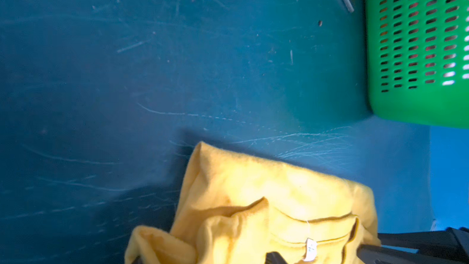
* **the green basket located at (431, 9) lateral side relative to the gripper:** right
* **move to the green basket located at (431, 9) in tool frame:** right: 0.194 m, up: 0.103 m, forward: 0.140 m
